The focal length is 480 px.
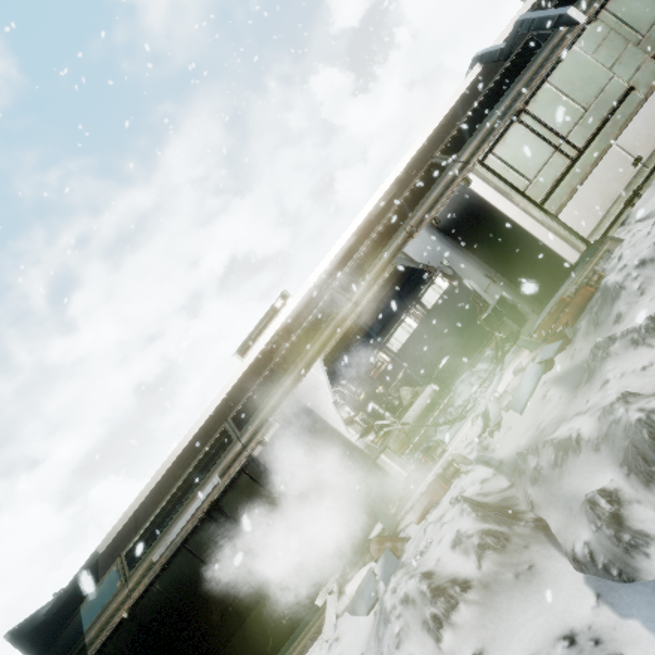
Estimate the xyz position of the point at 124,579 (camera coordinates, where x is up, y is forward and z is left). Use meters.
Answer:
(-5.11, 9.65, 4.06)

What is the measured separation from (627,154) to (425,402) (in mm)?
8723

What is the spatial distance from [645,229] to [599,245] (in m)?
0.89

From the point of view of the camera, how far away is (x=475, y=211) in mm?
9233

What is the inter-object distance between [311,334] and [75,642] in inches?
356

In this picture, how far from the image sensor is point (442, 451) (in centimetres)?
801

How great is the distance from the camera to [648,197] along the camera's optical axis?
8560mm

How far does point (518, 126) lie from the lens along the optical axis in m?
9.18

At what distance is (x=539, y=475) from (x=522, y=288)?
472cm

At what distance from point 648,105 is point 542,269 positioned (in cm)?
374

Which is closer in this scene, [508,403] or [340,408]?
[508,403]

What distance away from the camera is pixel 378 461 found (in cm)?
891

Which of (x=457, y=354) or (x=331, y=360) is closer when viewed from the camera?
(x=457, y=354)

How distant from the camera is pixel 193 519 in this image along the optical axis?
9277 millimetres

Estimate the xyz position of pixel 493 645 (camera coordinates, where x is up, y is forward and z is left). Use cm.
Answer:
(-294, 417, -153)

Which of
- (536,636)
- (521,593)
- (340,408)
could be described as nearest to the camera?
(536,636)

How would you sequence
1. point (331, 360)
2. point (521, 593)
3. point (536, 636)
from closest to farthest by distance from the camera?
point (536, 636), point (521, 593), point (331, 360)

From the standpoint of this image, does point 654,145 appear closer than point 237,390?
Yes

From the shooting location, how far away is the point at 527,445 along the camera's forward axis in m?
6.23

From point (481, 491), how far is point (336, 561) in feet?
12.6

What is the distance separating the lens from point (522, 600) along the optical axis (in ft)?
14.1

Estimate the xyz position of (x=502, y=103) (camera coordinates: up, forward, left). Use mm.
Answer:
(4585, 9879, -3632)

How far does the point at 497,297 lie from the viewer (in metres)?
8.54
